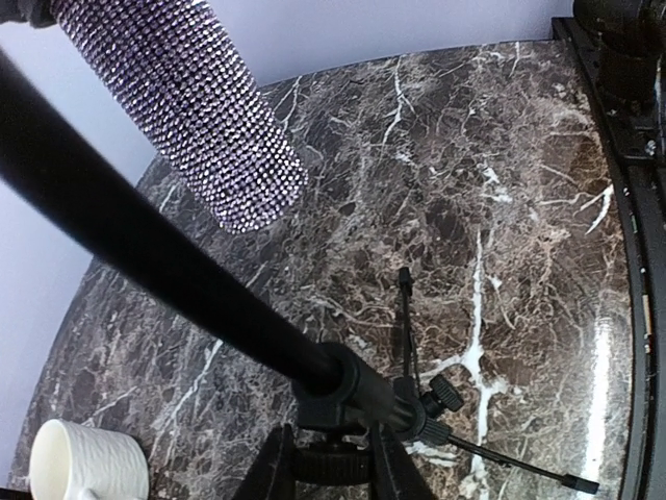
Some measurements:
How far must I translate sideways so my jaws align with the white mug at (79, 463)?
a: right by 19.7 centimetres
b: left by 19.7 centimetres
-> b
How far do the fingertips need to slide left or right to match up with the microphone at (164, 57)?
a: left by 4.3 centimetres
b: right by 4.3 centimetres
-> a
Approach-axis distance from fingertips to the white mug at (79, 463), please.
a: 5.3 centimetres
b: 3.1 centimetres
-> a
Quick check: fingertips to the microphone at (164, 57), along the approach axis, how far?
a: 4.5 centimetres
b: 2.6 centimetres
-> b
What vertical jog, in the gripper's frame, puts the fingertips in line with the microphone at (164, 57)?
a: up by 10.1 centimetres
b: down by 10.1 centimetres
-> a
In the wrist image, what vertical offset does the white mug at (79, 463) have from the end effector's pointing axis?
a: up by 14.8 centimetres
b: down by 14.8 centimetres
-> b
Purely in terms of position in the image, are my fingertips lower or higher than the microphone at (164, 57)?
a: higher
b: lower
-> b
